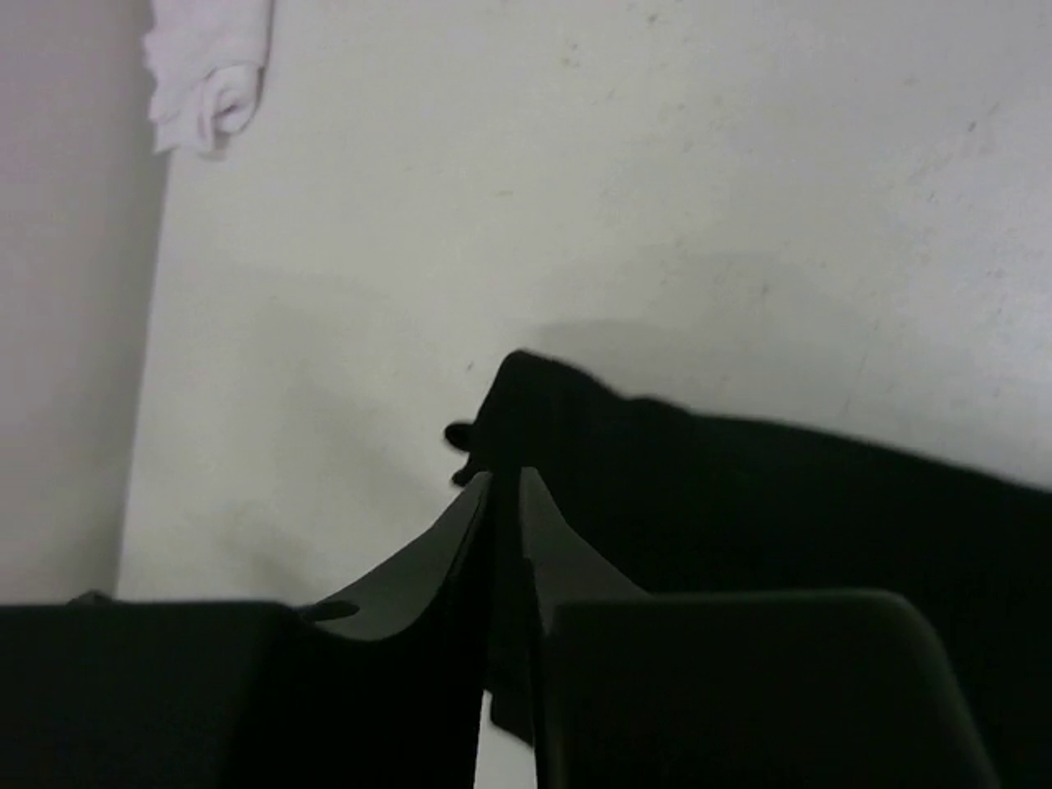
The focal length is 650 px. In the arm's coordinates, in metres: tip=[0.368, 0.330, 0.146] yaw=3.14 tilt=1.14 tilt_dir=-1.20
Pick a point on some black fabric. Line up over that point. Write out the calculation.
Black fabric: pixel (696, 502)
Where the gripper would land: (706, 482)
Offset right in the image ≈ -0.004 m
Offset up in the image ≈ -0.007 m
Image right, in the arm's axes = (cos(yaw), sin(yaw)) = (cos(3.14), sin(3.14)) = (-1.000, 0.002)
Image up, in the arm's axes = (-sin(yaw), cos(yaw)) = (-0.002, -1.000)
Move = offset right × image right + offset up × image up = -0.004 × (-1.000, 0.002) + (-0.007) × (-0.002, -1.000) = (0.004, 0.007) m
New position = tip + move = (0.368, 0.330) + (0.004, 0.007) = (0.372, 0.337) m
Distance to move = √(0.004² + 0.007²) = 0.008 m
Lined up before the move (within 0.02 m)? 0.008 < 0.02, so yes
